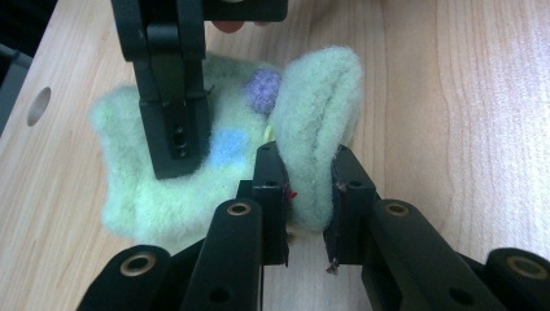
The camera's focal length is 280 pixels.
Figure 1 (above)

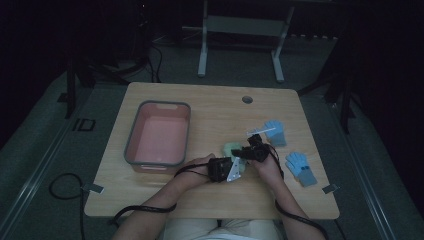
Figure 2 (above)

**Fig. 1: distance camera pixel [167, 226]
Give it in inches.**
About 4.0 inches.

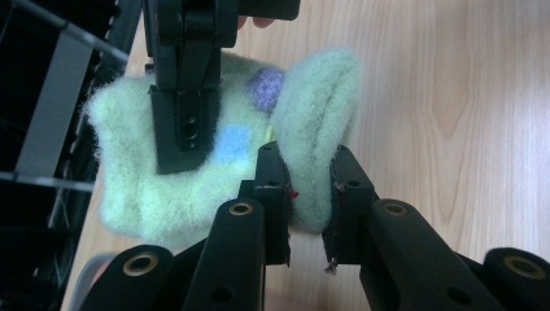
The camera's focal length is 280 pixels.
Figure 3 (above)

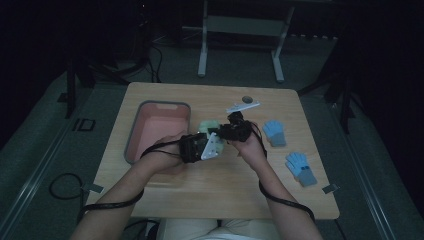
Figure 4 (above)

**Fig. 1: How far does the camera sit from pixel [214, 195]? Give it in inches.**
About 3.9 inches.

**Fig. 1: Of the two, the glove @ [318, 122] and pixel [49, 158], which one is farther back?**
Pixel [49, 158].

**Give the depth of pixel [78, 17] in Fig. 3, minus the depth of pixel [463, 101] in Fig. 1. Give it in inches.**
68.4 inches.

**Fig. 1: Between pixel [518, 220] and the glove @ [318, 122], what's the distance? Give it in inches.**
About 2.7 inches.

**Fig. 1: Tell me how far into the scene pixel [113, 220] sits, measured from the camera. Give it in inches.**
About 4.0 inches.

